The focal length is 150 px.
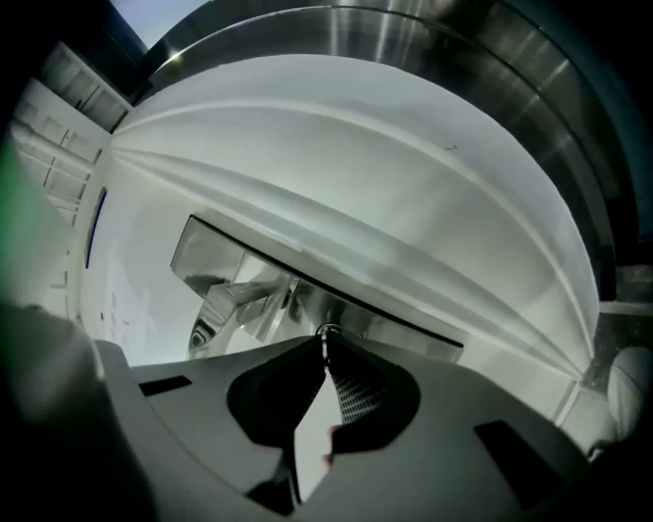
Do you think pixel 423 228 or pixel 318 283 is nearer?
pixel 423 228

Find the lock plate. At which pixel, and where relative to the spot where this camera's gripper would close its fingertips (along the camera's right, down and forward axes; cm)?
(378, 321), offset (4.8, -0.3, 1.2)

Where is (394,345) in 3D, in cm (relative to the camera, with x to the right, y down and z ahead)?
(5.7, 7.2, 11.7)

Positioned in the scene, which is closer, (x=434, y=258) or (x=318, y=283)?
(x=434, y=258)

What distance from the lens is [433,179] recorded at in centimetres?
8.7

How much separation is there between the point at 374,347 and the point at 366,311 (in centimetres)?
3.7

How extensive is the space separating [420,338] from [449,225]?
0.097 meters

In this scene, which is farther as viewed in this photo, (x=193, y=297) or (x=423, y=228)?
(x=193, y=297)

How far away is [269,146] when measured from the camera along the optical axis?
10.1cm

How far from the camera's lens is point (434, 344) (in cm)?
11.5

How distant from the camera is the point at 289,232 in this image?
0.356ft

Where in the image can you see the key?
(325, 331)

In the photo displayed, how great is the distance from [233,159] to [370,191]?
11.8 centimetres

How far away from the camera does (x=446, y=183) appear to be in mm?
86

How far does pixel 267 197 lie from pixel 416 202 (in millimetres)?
106

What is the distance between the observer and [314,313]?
0.120m

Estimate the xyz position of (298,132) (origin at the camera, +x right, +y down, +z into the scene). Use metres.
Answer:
(-0.022, -0.098, 0.096)

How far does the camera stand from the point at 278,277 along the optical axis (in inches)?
4.78

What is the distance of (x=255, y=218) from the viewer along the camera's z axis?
0.111m
